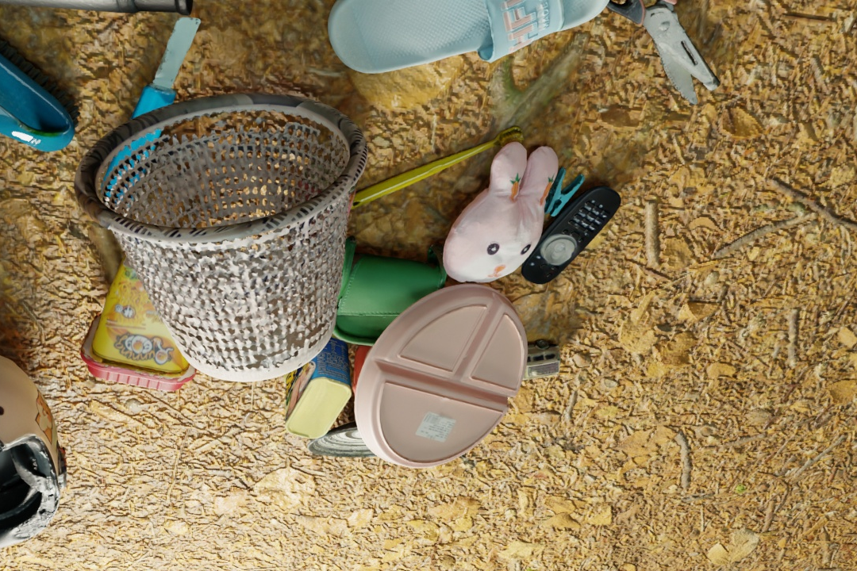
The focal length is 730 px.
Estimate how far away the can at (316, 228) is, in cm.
74.7
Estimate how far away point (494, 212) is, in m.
0.722
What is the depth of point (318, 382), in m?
0.826
